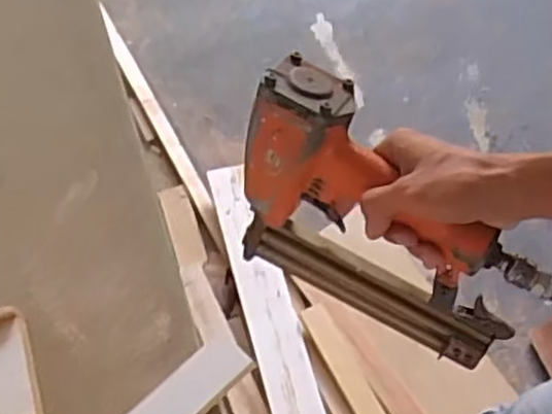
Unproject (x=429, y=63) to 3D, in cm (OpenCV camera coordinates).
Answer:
(36.8, -34.4, 176.8)

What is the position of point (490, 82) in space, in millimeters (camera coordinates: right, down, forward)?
(507, -295, 1730)

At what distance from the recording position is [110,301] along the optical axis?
0.72 m

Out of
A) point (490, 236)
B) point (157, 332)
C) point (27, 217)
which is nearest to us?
point (490, 236)

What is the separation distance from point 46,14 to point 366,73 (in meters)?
1.06

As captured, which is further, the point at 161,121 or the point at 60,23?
the point at 161,121

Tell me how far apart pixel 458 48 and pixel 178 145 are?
2.299 ft

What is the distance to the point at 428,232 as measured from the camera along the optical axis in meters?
0.52

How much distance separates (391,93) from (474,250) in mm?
1284

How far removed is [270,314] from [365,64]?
69.6cm

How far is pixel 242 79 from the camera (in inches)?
71.70

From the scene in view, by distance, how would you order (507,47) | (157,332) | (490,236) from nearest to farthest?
(490,236) < (157,332) < (507,47)

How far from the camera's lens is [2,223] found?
30.16 inches

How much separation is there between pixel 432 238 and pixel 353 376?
90.9 cm

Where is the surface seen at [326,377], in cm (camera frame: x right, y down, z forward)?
(9.6, 31.8, 138.8)

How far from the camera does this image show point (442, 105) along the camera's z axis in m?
1.72

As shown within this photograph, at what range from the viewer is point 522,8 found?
184.9 centimetres

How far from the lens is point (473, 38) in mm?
1798

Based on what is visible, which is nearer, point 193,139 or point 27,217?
point 27,217

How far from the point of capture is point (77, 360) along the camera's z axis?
26.86 inches

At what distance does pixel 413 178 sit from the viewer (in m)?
0.49

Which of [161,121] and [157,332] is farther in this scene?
[161,121]

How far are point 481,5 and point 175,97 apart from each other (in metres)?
0.79
